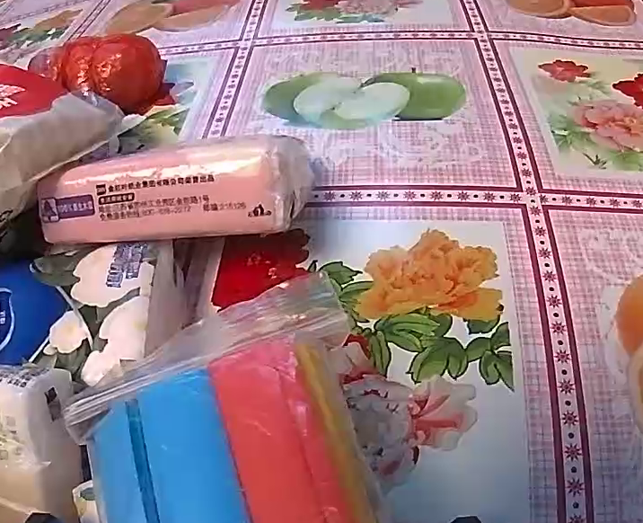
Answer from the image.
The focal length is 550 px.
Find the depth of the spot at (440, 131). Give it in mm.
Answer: Around 214 mm
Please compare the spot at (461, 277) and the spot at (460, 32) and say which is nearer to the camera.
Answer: The spot at (461, 277)
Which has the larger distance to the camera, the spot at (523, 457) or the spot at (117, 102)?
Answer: The spot at (117, 102)
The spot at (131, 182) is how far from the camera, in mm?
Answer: Around 148 mm
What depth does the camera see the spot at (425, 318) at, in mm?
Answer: Around 160 mm
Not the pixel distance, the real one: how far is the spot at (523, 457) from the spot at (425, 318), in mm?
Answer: Around 50 mm
